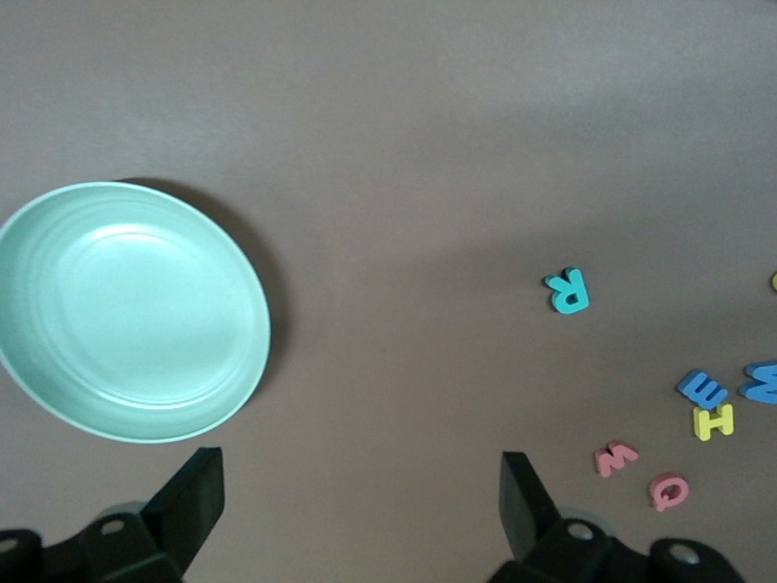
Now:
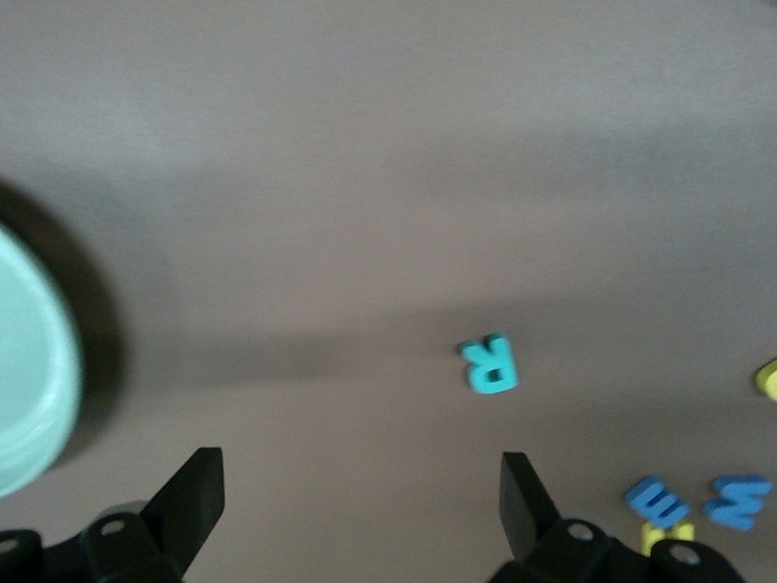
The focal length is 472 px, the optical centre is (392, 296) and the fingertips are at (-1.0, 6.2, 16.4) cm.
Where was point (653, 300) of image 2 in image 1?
[685, 228]
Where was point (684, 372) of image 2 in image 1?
[715, 283]
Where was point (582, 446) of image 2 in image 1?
[642, 349]
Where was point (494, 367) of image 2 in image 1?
[571, 293]
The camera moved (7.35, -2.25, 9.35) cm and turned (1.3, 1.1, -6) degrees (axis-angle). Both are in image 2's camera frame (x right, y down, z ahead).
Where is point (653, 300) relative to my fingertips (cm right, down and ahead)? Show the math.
Same point in image 1: (685, 228)
Lens distortion: small
Corrected for the turn = (685, 228) rotated by (-1.3, -1.1, 6) degrees = (677, 270)
Disparity in y = 270 - 300 = -30 px
Pixels from centre = 270 - 296 = -26 px
Depth = (focal length * move down - pixels from centre * move ahead) / disparity = (472 * (-2.25) - (-26) * 9.35) / (-30) = (-1062 - (-243.1)) / (-30) = -818.9 / (-30) = 27.3 cm
Right of the camera ≈ 15.3 cm
Down from the camera ≈ 0.2 cm
From the fingertips = (right, down, depth) - fingertips = (15.3, 0.2, 27.3) - (-1.0, 6.2, 16.4) = (16.3, -6.0, 10.9) cm
Is that point where the fingertips would close? no
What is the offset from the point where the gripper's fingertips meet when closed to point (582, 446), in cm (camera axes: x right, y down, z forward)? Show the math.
Same point in image 1: (642, 349)
Lens distortion: small
Corrected for the turn = (642, 349) rotated by (-1.3, -1.1, 6) degrees = (624, 385)
Disparity in y = 385 - 446 = -61 px
Pixels from centre = 385 - 296 = 89 px
Depth = (focal length * move down - pixels from centre * move ahead) / disparity = (472 * (-2.25) - 89 * 9.35) / (-61) = (-1062 - 832.15) / (-61) = -1894.15 / (-61) = 31.1 cm
Right of the camera = (x - centre x) * depth / focal length = (582 - 392) * 31.1 / 472 = 12.5 cm
Down from the camera = (y - centre y) * depth / focal length = (446 - 296) * 31.1 / 472 = 9.9 cm
From the fingertips = (right, down, depth) - fingertips = (12.5, 9.9, 31.1) - (-1.0, 6.2, 16.4) = (13.5, 3.7, 14.7) cm
Is that point where the fingertips would close? no
